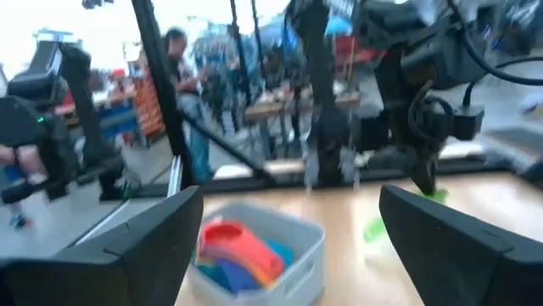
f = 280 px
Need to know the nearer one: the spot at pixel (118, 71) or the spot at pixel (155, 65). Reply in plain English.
The spot at pixel (155, 65), I think.
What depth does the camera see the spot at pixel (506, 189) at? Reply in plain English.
It's roughly 20.6 inches from the lens.
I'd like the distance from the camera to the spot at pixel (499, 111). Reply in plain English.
150.2 inches from the camera.
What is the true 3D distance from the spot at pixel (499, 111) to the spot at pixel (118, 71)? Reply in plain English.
That's roughly 226.3 inches.
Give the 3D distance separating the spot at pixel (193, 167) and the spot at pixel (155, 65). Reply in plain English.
Somewhere around 10.1 inches.
